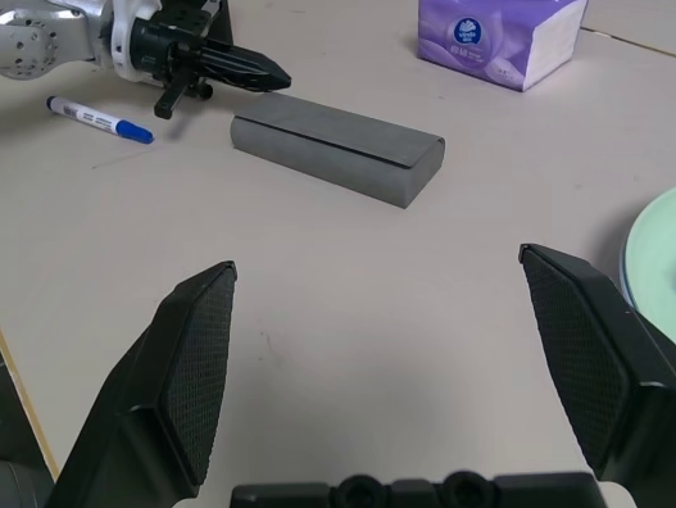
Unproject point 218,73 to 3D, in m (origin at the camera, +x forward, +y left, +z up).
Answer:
(0.402, 0.096, 0.145)

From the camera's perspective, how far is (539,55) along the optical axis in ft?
1.409

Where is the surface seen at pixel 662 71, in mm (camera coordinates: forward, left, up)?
(462, -303, 171)

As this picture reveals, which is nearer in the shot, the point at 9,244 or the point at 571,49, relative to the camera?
the point at 9,244

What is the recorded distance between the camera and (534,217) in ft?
1.075

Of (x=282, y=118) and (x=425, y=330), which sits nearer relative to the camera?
(x=425, y=330)

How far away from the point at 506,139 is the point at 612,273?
148 millimetres

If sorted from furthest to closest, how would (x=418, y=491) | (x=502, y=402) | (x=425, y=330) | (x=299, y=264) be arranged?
(x=299, y=264), (x=425, y=330), (x=502, y=402), (x=418, y=491)

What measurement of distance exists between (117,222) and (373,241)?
176mm

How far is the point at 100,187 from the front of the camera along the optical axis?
373mm

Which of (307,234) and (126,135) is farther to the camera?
(126,135)

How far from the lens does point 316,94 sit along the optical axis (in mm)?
460

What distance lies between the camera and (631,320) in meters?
0.090

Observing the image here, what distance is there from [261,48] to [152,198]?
0.264m

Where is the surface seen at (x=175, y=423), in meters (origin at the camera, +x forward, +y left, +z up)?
(0.085, 0.027, -0.029)

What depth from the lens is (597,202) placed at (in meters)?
0.336

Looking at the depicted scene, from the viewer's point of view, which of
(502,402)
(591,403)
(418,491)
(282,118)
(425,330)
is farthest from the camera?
(282,118)

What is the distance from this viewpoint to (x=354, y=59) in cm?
51.0

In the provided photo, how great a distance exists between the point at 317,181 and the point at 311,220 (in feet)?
0.139

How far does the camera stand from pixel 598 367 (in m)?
0.089

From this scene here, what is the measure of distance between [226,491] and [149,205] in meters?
0.215

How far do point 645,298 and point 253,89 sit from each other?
317 mm

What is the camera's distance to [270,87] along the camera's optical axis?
1.343ft
